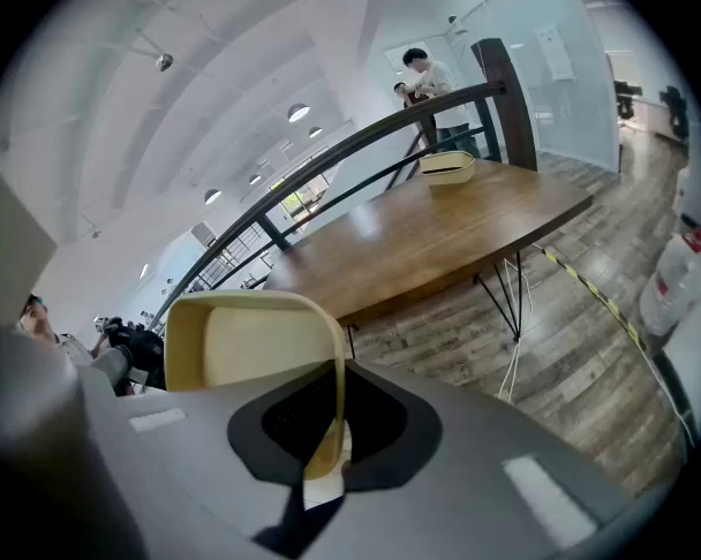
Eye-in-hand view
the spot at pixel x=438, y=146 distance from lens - 0.767m
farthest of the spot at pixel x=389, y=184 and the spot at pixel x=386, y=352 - the spot at pixel x=389, y=184
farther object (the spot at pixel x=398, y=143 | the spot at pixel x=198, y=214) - the spot at pixel x=198, y=214
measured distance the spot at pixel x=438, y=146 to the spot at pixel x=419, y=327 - 1.104m
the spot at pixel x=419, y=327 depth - 1.108m
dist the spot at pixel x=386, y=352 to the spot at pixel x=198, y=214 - 6.273m
